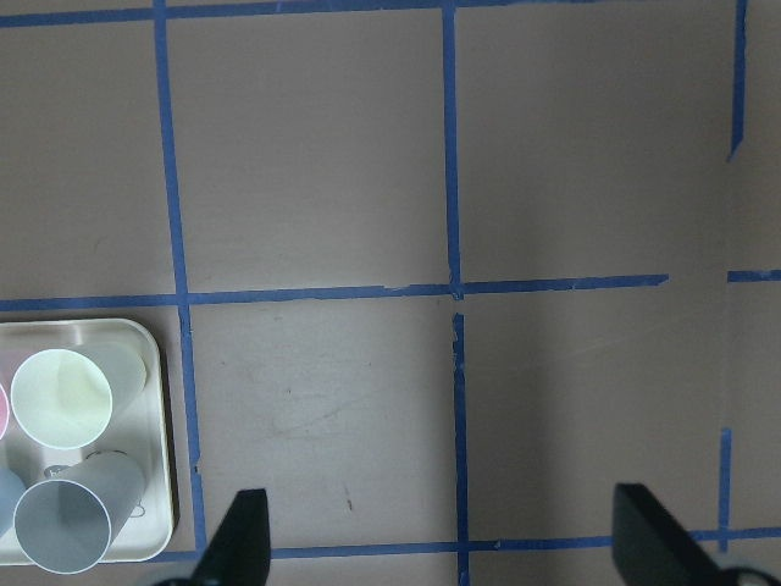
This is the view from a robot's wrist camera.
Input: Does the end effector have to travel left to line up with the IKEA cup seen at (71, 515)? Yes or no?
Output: yes
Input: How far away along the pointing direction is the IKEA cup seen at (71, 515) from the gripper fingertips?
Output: around 11.2 inches
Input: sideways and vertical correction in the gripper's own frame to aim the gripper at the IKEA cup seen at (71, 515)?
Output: left by 10.9 inches, down by 6.1 inches
